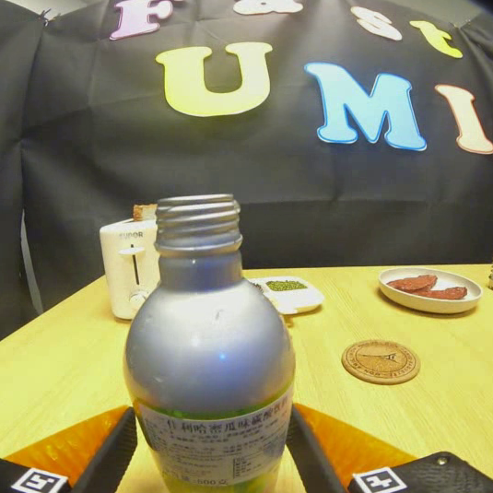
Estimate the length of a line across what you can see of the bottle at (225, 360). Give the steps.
Real span ≈ 6.1 cm
Endpoints: (124, 360), (294, 360)
Span in the image = 294 - 124 = 170 px
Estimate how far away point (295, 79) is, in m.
0.563
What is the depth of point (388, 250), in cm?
68.4
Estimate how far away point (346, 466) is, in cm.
8.5
